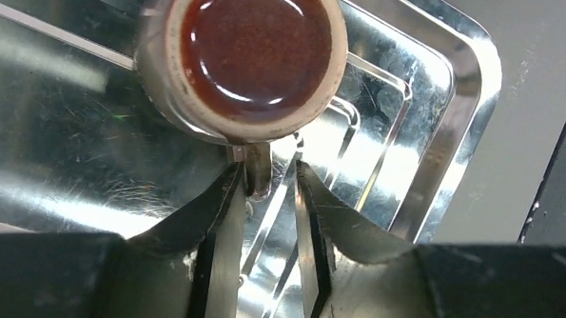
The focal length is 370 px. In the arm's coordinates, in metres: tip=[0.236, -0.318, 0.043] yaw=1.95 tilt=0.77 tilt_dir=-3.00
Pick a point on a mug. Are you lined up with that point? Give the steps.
Mug: at (253, 38)
Going straight down, the gripper lands at: (268, 172)
Offset right in the picture ≈ -0.014 m
Offset up in the picture ≈ 0.048 m
Picture right, in the arm's axes = (cos(yaw), sin(yaw)) = (cos(1.95), sin(1.95)) = (-0.370, 0.929)
Picture up, in the arm's axes = (-sin(yaw), cos(yaw)) = (-0.929, -0.370)
Move = offset right × picture right + offset up × picture up = -0.014 × (-0.370, 0.929) + 0.048 × (-0.929, -0.370) = (-0.039, -0.031) m
New position = tip + move = (0.236, -0.318) + (-0.039, -0.031) = (0.197, -0.349) m
Distance to move = √((-0.039)² + (-0.031)²) = 0.050 m
Lined up (within 0.02 m)? 0.050 ≥ 0.02, so no
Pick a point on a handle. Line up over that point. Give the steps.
Handle: at (257, 165)
Going straight down, the gripper lands at: (268, 172)
Offset right in the picture ≈ -0.006 m
Offset up in the picture ≈ 0.006 m
Picture right, in the arm's axes = (cos(yaw), sin(yaw)) = (cos(1.95), sin(1.95)) = (-0.370, 0.929)
Picture up, in the arm's axes = (-sin(yaw), cos(yaw)) = (-0.929, -0.370)
Move = offset right × picture right + offset up × picture up = -0.006 × (-0.370, 0.929) + 0.006 × (-0.929, -0.370) = (-0.003, -0.008) m
New position = tip + move = (0.236, -0.318) + (-0.003, -0.008) = (0.233, -0.326) m
Distance to move = √((-0.003)² + (-0.008)²) = 0.009 m
Already lined up (within 0.02 m)? 0.009 < 0.02, so yes
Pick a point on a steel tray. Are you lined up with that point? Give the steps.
Steel tray: at (432, 114)
Going straight down, the gripper lands at: (268, 172)
Offset right in the picture ≈ 0.096 m
Offset up in the picture ≈ 0.018 m
Picture right, in the arm's axes = (cos(yaw), sin(yaw)) = (cos(1.95), sin(1.95)) = (-0.370, 0.929)
Picture up, in the arm's axes = (-sin(yaw), cos(yaw)) = (-0.929, -0.370)
Move = offset right × picture right + offset up × picture up = 0.096 × (-0.370, 0.929) + 0.018 × (-0.929, -0.370) = (-0.052, 0.083) m
New position = tip + move = (0.236, -0.318) + (-0.052, 0.083) = (0.184, -0.235) m
Distance to move = √((-0.052)² + 0.083²) = 0.098 m
Lined up (within 0.02 m)? 0.098 ≥ 0.02, so no
